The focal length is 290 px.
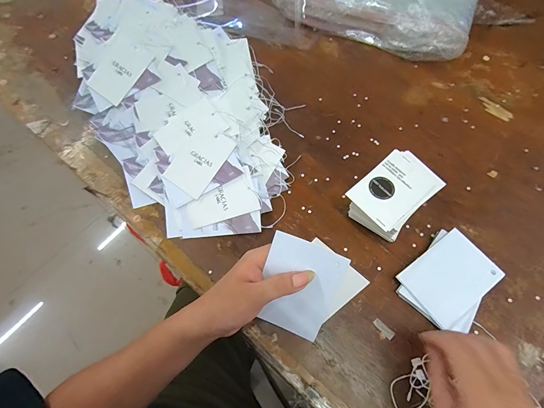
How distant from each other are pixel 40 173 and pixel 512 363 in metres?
1.43

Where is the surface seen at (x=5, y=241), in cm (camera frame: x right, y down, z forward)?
(-97.1, 13.7, 107.0)

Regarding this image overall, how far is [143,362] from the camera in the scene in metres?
0.29

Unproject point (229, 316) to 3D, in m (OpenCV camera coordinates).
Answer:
(-0.038, 0.101, 0.263)

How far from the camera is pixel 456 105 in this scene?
45.0cm

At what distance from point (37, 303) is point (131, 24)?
1.06 m

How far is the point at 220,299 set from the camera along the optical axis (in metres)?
0.27

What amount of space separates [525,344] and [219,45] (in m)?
0.53

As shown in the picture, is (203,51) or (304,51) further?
(304,51)

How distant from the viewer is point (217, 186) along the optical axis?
1.235 feet

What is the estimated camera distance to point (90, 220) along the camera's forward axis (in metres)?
1.11

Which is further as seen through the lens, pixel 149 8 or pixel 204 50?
pixel 149 8

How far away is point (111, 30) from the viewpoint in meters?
0.45

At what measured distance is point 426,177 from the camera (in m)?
0.34

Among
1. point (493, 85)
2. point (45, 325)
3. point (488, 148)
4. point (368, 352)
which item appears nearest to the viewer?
point (368, 352)

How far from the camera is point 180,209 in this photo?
377mm

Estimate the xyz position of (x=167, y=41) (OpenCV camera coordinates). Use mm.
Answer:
(-151, -233, 423)

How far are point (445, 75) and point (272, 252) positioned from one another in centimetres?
43.1

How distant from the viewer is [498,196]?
0.39m

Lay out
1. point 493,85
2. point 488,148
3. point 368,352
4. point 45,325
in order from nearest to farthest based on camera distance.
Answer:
point 368,352 → point 488,148 → point 493,85 → point 45,325

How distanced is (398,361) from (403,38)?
0.47m

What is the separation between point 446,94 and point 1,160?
1.53 m

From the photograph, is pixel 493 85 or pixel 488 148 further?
pixel 493 85
